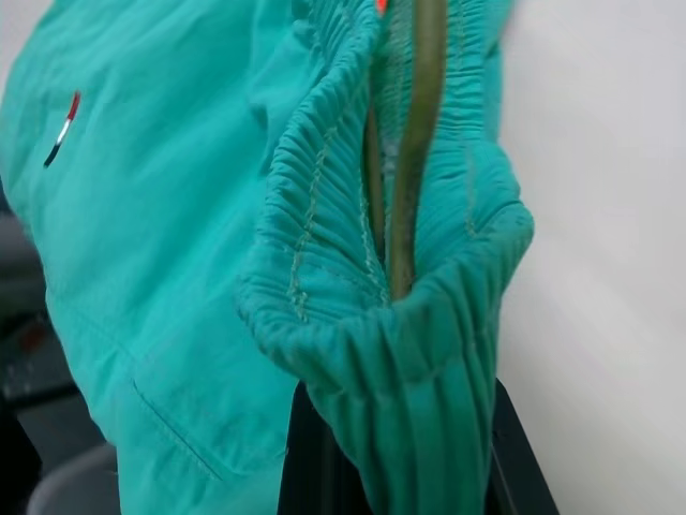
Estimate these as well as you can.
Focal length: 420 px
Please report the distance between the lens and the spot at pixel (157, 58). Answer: 167 mm.
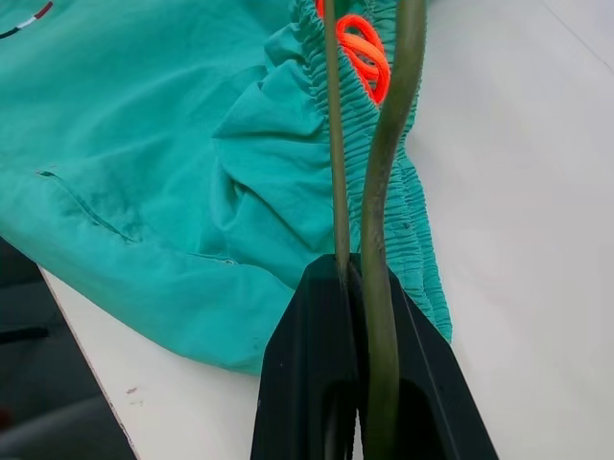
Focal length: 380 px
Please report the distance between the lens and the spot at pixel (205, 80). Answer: 183 mm.
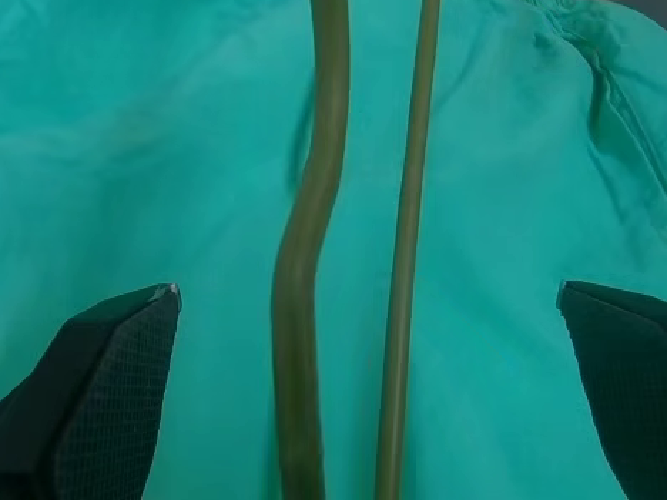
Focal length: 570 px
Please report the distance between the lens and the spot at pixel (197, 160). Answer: 164 mm.
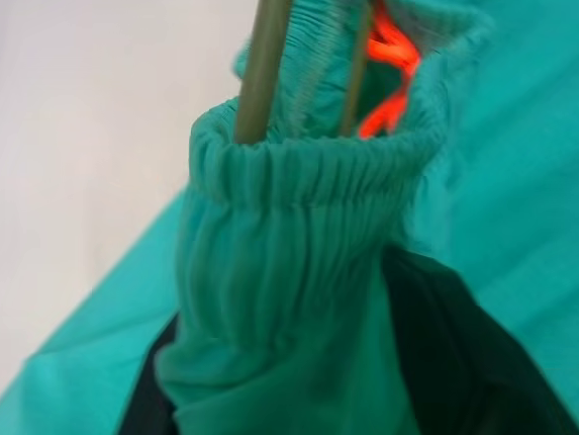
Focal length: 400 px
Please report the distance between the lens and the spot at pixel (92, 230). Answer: 199 mm.
